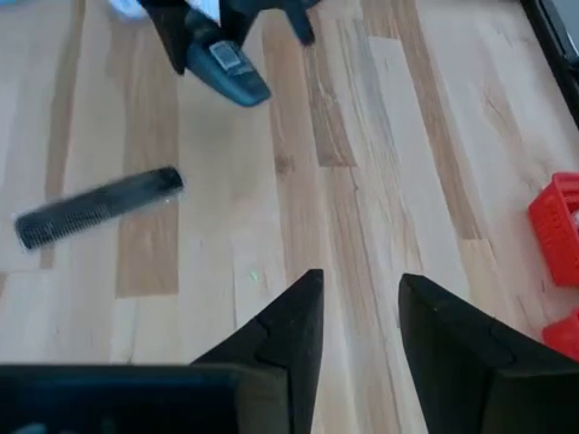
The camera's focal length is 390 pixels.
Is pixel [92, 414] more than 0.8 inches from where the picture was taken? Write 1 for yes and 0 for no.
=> 1
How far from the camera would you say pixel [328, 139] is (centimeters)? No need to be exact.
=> 40 centimeters
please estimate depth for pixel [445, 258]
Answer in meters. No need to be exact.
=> 0.37 meters
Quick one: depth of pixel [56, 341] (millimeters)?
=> 293 millimeters
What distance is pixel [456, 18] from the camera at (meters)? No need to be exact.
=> 0.52 meters
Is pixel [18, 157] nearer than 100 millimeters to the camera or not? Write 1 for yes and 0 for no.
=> 0
